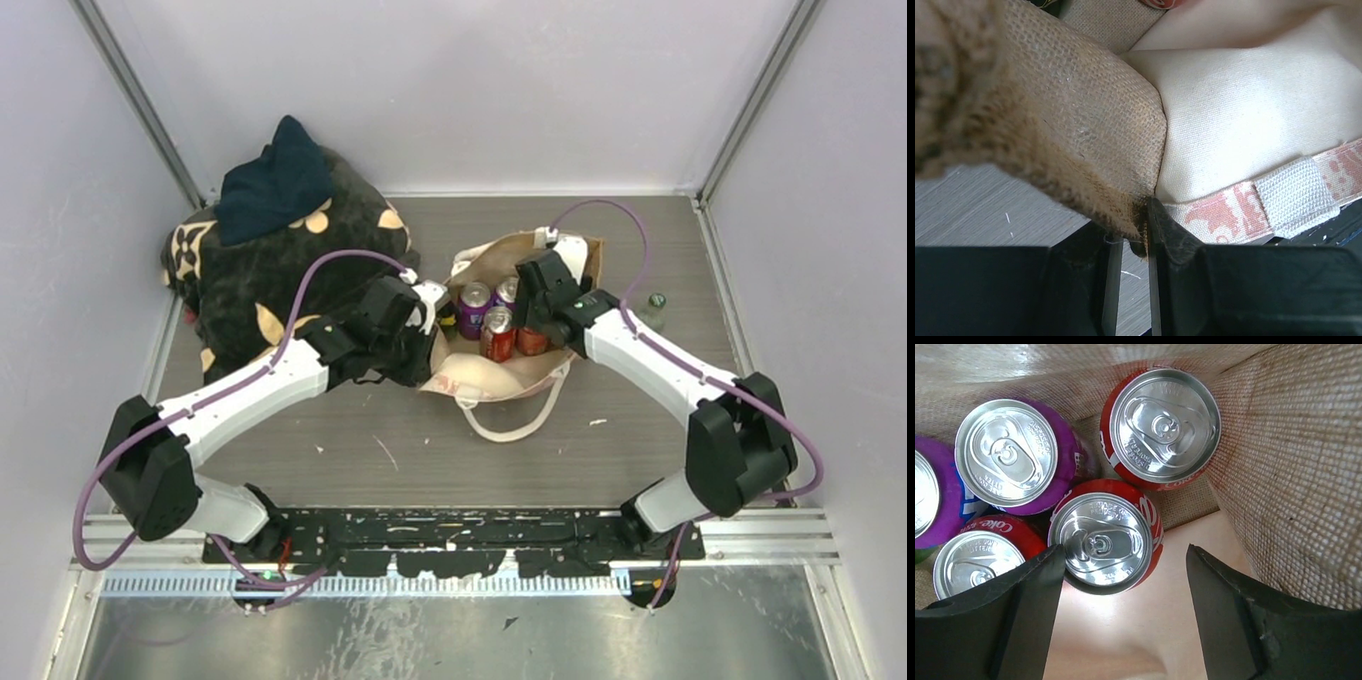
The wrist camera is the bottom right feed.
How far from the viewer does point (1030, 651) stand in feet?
0.33

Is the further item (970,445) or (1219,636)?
(970,445)

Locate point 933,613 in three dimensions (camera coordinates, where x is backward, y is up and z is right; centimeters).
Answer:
(-6.1, -2.2, -4.5)

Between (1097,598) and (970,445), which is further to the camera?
(1097,598)

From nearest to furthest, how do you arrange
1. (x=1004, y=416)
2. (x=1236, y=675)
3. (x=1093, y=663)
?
(x=1236, y=675) < (x=1004, y=416) < (x=1093, y=663)

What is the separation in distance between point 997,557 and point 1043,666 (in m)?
0.06

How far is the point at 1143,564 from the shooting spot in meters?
0.15

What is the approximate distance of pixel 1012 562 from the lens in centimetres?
14.7

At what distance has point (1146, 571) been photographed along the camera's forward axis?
5.90 inches

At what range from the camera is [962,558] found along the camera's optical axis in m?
0.15

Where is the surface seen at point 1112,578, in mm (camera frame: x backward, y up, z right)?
(-148, -34, -13)

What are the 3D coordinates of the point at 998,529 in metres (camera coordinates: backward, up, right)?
(-0.151, -0.009, -0.074)

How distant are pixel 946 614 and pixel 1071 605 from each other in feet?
0.65

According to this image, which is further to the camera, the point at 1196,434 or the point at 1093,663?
the point at 1093,663

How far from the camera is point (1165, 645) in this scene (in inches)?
9.80

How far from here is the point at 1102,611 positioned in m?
0.25

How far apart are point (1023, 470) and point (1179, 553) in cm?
15.6

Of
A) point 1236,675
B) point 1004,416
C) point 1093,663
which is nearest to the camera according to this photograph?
point 1236,675

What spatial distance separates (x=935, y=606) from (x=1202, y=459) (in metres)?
0.13

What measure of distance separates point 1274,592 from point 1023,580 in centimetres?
7.9

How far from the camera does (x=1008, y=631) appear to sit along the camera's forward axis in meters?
0.08

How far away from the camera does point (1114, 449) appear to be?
14.9 centimetres

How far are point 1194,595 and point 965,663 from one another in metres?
0.10
